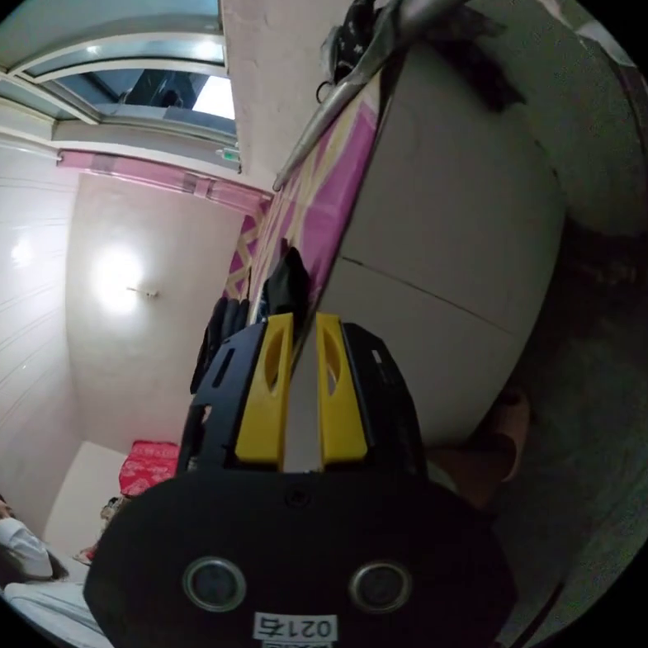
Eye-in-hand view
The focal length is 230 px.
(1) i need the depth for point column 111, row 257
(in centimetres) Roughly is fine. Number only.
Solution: 173
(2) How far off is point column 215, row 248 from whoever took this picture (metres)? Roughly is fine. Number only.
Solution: 2.03
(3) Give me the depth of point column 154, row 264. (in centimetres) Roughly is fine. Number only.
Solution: 191
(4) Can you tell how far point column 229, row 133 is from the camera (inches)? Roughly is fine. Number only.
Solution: 42
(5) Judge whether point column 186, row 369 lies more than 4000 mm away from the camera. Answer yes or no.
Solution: no
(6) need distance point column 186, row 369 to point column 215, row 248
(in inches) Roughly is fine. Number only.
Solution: 57
